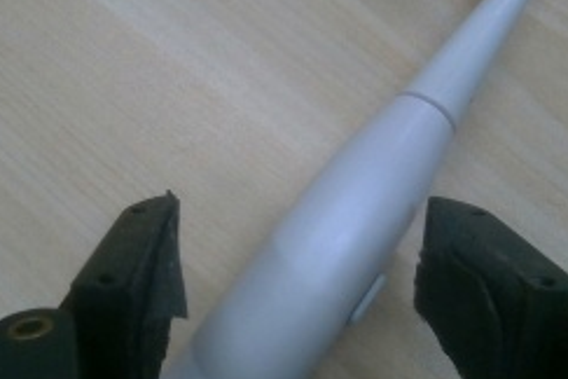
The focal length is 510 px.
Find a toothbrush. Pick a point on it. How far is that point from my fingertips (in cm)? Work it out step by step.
Where the fingertips would meet: at (294, 228), depth ≈ 11.2 cm
Toothbrush: at (307, 286), depth ≈ 10.5 cm
Forward = object depth - fingertip depth = 10.5 - 11.2 = -0.7 cm
Right of the fingertips ≈ 0.2 cm
Down from the fingertips ≈ 1.2 cm
Distance = √(forward² + right² + down²) = √((-0.7)² + 0.2² + 1.2²) = 1.4 cm
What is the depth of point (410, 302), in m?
0.124
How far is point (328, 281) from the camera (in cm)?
10.6
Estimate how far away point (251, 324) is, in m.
0.104
